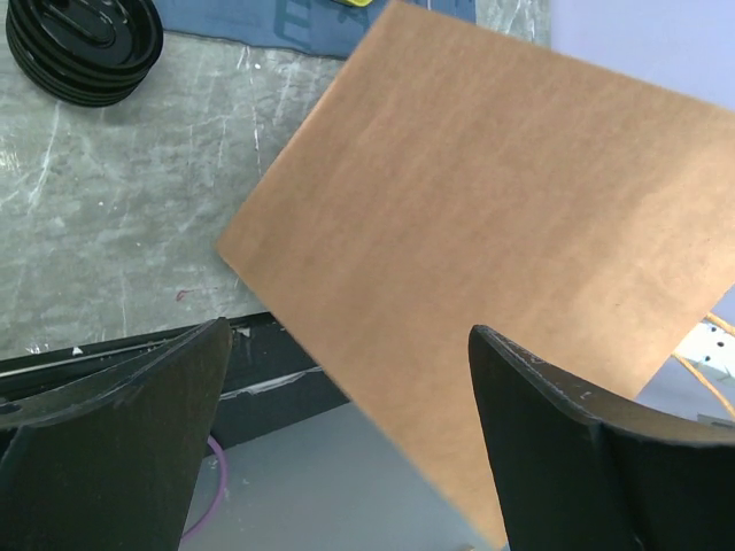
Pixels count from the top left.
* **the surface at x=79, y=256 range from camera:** 37.2cm
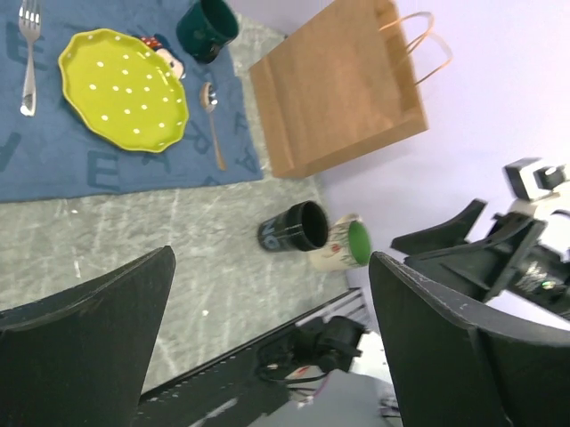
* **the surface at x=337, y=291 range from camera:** 84.4cm
